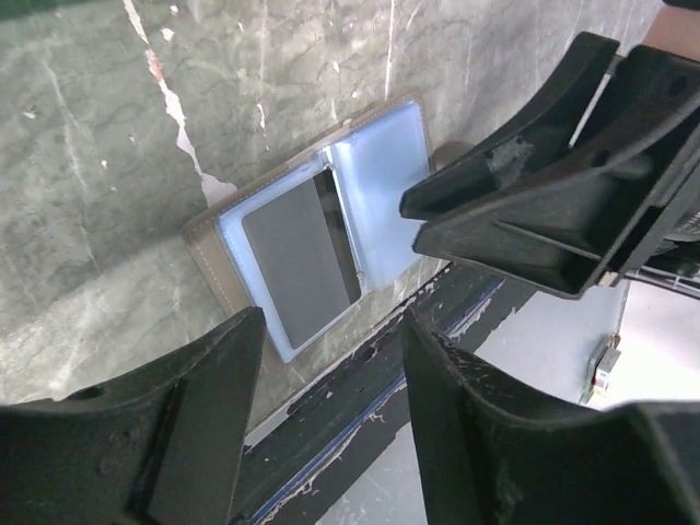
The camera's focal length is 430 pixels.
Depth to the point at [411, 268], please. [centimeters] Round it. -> ~30 centimeters.
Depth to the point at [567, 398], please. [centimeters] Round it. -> ~75 centimeters.
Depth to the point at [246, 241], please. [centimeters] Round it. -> ~19 centimeters.
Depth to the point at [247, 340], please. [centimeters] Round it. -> ~13 centimeters.
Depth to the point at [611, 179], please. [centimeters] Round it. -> ~17 centimeters.
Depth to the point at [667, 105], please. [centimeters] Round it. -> ~15 centimeters.
